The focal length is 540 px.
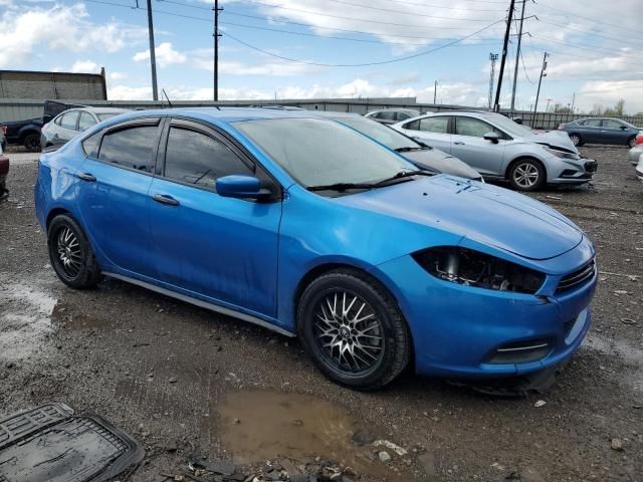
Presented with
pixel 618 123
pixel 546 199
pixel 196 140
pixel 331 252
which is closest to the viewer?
pixel 331 252

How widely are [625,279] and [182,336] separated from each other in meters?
4.21

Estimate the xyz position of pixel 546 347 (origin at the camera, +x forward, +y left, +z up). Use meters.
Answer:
(2.90, -1.22, -0.58)

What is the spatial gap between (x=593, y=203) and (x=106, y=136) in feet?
26.5

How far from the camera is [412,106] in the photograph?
37906 millimetres

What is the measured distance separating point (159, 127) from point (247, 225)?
1.32 metres

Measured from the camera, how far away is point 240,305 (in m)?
3.58

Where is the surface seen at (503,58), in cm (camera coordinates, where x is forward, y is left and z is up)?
(3341, -1138, 1138)

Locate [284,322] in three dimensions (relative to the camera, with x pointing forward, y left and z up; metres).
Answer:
(3.41, 0.23, -0.52)

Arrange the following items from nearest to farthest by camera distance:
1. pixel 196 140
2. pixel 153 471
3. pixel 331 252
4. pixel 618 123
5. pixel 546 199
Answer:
1. pixel 153 471
2. pixel 331 252
3. pixel 196 140
4. pixel 546 199
5. pixel 618 123

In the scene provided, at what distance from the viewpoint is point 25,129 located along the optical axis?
751 inches

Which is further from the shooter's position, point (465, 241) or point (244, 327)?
point (244, 327)

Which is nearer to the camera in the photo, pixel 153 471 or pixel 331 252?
pixel 153 471

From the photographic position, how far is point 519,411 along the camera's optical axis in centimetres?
300

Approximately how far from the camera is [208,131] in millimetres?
3777

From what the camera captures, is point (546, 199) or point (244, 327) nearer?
point (244, 327)

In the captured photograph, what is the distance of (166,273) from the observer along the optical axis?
3.96 metres

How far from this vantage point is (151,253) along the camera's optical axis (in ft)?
13.2

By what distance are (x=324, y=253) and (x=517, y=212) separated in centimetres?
126

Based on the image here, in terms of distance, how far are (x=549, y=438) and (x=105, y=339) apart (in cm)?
297

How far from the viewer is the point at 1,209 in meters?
8.39

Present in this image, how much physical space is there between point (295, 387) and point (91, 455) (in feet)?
3.84

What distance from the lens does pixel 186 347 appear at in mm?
3744
